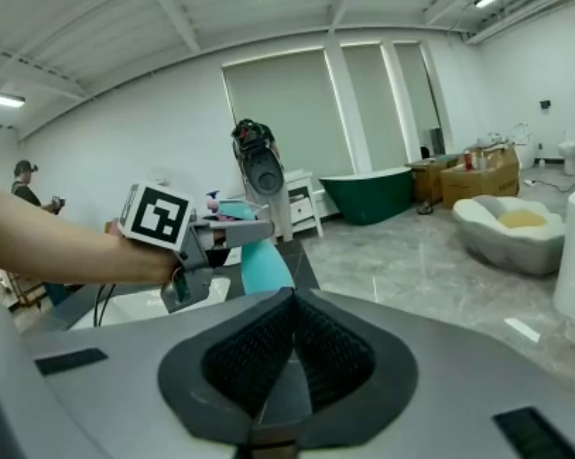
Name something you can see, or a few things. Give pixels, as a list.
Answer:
- bottle (262,270)

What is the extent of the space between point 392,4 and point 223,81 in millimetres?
2743

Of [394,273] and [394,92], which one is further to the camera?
[394,92]

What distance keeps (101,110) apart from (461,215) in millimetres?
4468

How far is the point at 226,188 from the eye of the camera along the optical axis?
2.811 m

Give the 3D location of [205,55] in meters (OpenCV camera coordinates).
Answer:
(-1.174, -2.332, 2.216)

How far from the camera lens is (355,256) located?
2001mm

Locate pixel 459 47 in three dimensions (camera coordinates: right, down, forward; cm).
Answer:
(324.0, -315.4, 232.2)

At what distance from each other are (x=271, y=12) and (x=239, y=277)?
9.991 ft

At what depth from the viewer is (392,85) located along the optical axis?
2.667 m

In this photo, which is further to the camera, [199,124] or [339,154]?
[339,154]

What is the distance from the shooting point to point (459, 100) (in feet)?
8.675

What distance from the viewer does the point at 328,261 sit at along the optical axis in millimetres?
2051

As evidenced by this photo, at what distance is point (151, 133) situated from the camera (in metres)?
2.461

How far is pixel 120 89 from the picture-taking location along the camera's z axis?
2.194 m

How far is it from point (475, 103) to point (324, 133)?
303.8 centimetres

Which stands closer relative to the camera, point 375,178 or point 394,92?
point 375,178

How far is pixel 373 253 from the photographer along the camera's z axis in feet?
6.362
